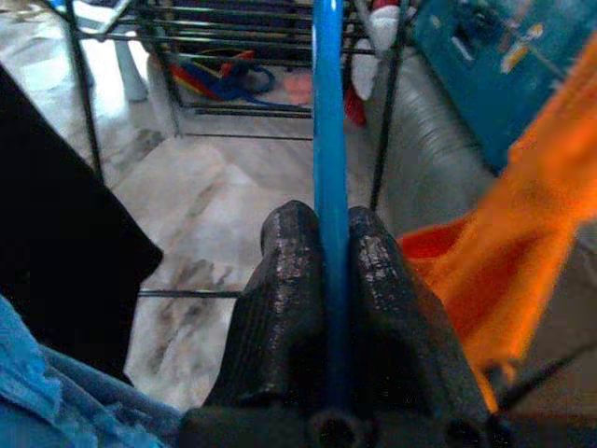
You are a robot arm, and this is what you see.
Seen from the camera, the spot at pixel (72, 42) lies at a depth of 62 cm.
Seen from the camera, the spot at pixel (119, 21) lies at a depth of 67 cm.
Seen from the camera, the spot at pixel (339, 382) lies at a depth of 7 cm.
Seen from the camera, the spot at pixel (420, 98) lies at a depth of 68 cm.
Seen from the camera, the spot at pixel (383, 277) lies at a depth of 7 cm.
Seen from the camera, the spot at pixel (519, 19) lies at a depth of 47 cm.
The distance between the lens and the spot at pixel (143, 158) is 114 cm.
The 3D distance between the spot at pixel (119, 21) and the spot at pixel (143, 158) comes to 52 cm.
